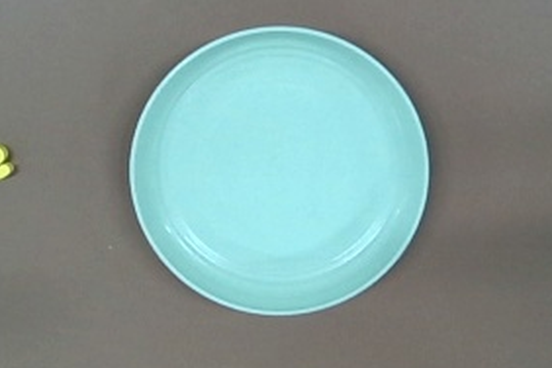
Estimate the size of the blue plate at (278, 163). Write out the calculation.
True span: about 19.8 cm
Edges: (130, 171), (427, 171)
Span in pixels = 427 - 130 = 297 px
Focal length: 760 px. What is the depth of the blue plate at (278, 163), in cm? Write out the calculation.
Distance from the camera = focal length * true span / span in pixels = 760 * 19.8 / 297 = 50.7 cm
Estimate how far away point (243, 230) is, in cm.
53.3
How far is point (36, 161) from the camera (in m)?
0.523
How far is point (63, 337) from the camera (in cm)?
55.6
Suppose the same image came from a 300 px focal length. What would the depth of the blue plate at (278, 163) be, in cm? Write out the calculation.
Distance from the camera = focal length * true span / span in pixels = 300 * 19.8 / 297 = 20.0 cm
